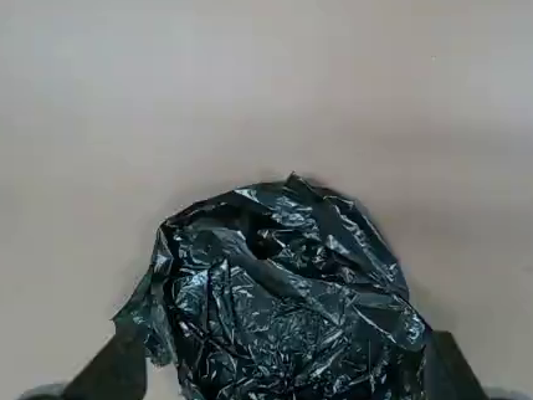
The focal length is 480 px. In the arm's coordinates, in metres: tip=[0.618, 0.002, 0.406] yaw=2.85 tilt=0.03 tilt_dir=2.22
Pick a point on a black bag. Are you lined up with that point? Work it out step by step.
Black bag: pixel (286, 324)
Where the gripper would land: (303, 180)
Gap right in the image ≈ -0.024 m
Gap up in the image ≈ -0.182 m
Image right, in the arm's axes = (cos(yaw), sin(yaw)) = (cos(2.85), sin(2.85)) = (-0.958, 0.287)
Image up, in the arm's axes = (-sin(yaw), cos(yaw)) = (-0.287, -0.958)
Move = gap right × image right + gap up × image up = -0.024 × (-0.958, 0.287) + (-0.182) × (-0.287, -0.958) = (0.075, 0.167) m
New position = tip + move = (0.618, 0.002) + (0.075, 0.167) = (0.693, 0.169) m
Length of the move = √(0.075² + 0.167²) = 0.183 m
Lined up (within 0.02 m)? 0.183 ≥ 0.02, so no
